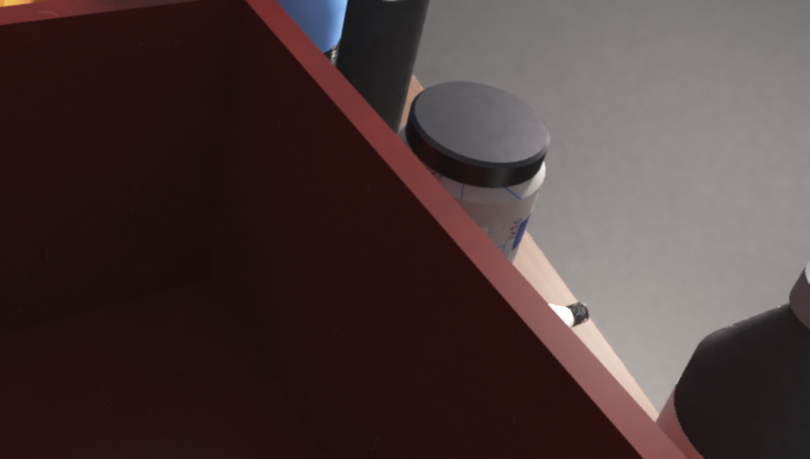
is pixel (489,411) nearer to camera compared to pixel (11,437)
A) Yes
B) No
A
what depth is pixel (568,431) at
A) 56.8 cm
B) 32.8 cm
B
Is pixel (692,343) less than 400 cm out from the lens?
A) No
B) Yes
B
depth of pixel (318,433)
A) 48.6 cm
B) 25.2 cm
A
